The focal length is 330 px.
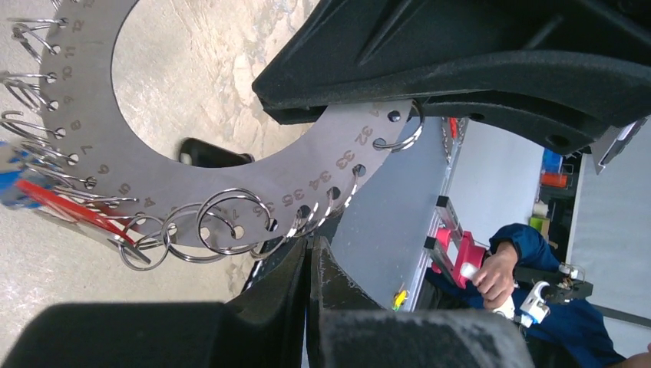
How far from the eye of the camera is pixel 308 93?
0.11m

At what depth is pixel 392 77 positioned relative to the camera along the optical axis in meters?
0.11

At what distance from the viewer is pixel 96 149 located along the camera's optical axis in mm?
119

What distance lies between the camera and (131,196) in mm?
115

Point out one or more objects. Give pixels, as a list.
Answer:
- keyring [84, 122]

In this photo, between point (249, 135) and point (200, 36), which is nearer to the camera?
point (200, 36)

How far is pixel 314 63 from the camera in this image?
0.11 metres

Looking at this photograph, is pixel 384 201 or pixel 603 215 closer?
pixel 384 201

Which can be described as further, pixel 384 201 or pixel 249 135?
pixel 384 201

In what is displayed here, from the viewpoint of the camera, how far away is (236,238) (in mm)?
110

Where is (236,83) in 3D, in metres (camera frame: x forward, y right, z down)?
(0.292, -0.083, -0.092)

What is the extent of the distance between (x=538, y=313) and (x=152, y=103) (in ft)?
4.10

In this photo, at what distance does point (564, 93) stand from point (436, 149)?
2.264ft

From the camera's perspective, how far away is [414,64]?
0.11m

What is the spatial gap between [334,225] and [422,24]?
1.175ft

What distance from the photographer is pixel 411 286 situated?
0.76 metres

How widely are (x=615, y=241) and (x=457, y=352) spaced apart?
3.16 meters

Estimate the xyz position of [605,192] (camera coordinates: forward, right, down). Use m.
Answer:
(2.578, 2.172, 0.041)
